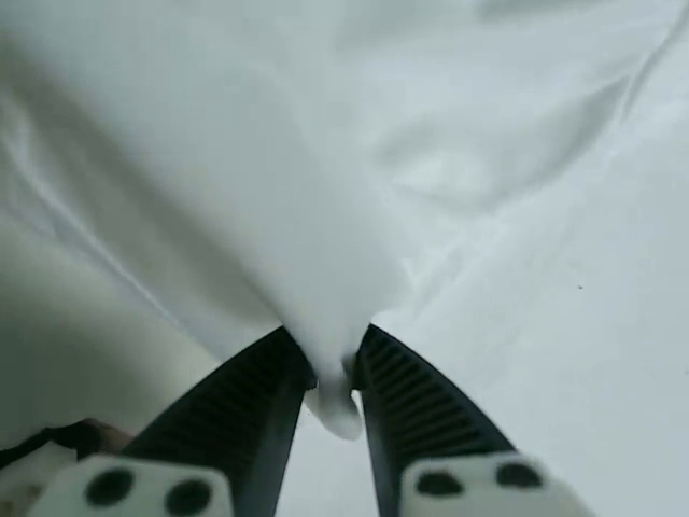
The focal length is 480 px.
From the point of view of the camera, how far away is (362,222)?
5.82 inches

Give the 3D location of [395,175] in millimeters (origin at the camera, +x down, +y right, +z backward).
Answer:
(-25, 12, -146)

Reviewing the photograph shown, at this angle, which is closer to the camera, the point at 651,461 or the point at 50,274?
the point at 50,274

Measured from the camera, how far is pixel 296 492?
0.578 feet

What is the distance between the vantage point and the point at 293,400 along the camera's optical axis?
111mm

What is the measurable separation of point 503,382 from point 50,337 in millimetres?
148

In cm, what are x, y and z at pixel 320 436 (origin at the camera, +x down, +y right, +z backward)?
(6.2, -1.2, -17.0)

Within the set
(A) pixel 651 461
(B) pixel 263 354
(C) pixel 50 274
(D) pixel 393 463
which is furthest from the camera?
(A) pixel 651 461

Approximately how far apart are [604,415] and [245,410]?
13.6cm

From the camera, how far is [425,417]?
0.094 m

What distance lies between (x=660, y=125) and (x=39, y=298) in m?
0.193

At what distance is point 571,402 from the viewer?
0.557 feet

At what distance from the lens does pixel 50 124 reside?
0.430 feet

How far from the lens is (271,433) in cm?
9.3

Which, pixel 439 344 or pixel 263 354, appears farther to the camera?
pixel 439 344

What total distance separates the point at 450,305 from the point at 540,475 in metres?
0.082

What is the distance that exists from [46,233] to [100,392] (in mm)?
55

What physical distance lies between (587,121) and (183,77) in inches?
4.52

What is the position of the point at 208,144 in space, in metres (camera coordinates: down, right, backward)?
(-0.032, -0.041, -0.137)

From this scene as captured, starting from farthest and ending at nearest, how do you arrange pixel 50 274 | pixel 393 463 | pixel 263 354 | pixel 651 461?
pixel 651 461
pixel 50 274
pixel 263 354
pixel 393 463

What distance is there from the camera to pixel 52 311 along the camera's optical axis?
0.490ft

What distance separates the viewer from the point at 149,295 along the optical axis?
14.6cm

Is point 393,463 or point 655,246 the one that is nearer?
point 393,463
